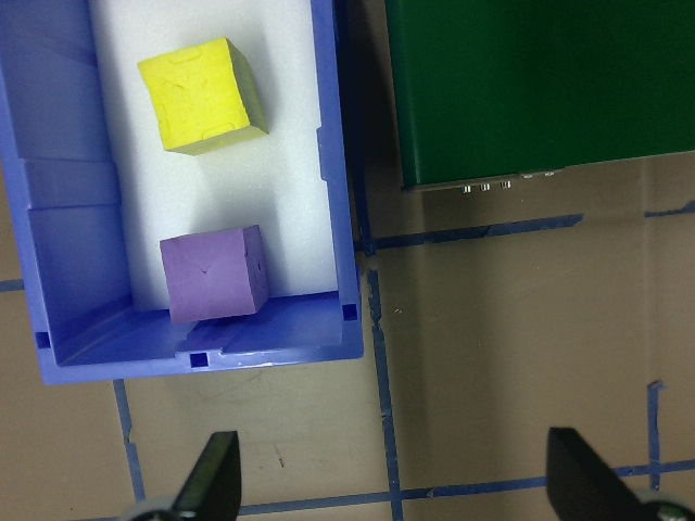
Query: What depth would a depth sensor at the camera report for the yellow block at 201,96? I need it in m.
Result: Roughly 0.33 metres from the viewpoint.
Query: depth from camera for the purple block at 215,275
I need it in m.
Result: 0.35 metres from the camera.
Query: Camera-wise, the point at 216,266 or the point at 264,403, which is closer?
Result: That's the point at 216,266.
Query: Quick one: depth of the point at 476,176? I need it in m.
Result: I'd say 0.35 metres.
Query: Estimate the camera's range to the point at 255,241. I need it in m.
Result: Close to 0.38 metres.
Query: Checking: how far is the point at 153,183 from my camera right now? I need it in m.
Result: Somewhere near 0.40 metres.
